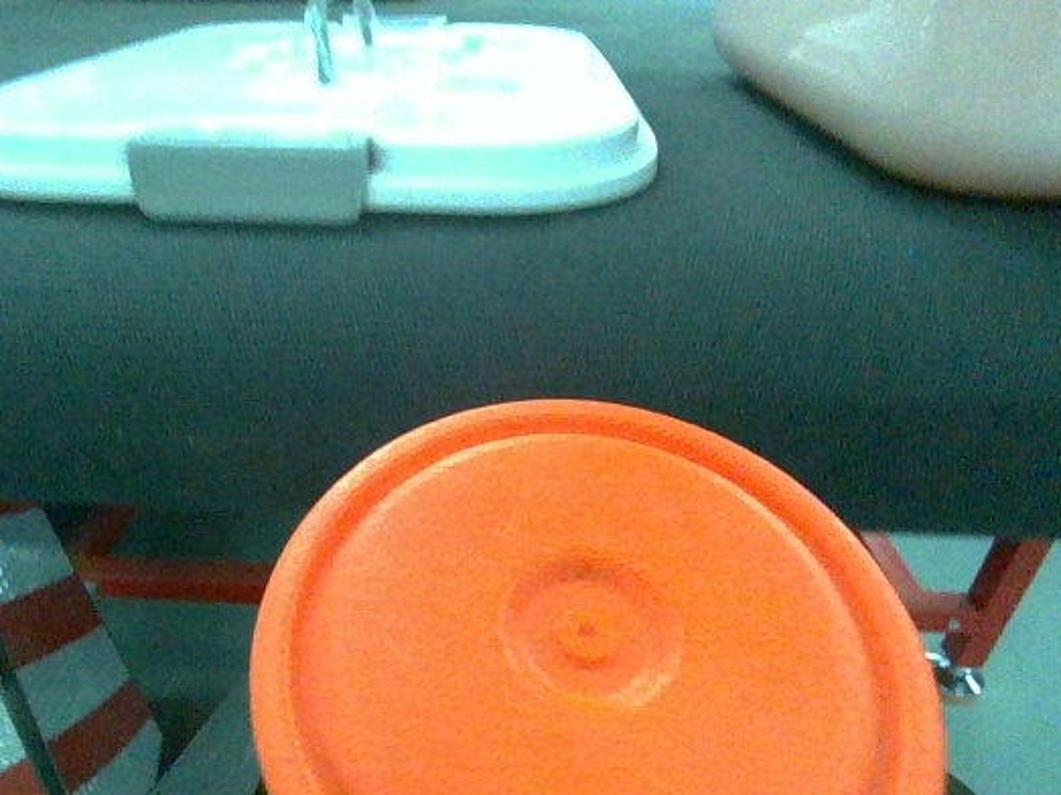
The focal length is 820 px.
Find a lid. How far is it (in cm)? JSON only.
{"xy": [581, 662], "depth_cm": 6.3}
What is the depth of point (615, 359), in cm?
19.2
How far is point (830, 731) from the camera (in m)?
0.061
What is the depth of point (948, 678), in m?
1.109
